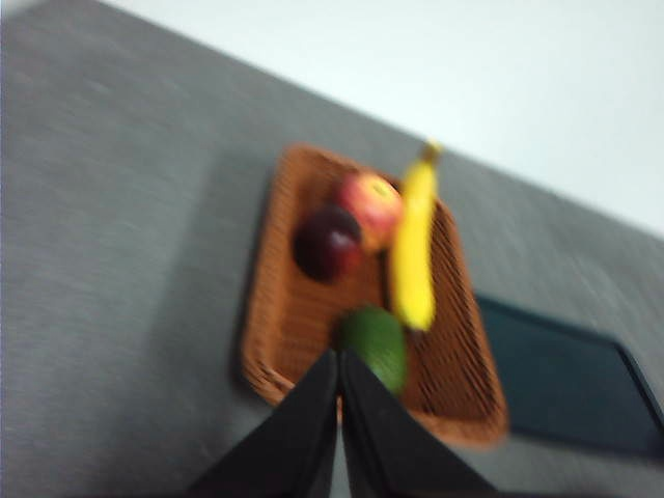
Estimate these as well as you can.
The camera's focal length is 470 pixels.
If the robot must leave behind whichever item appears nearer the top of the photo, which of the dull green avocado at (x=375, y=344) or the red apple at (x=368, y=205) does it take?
the dull green avocado
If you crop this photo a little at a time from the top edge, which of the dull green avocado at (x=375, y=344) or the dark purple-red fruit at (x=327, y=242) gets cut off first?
the dark purple-red fruit
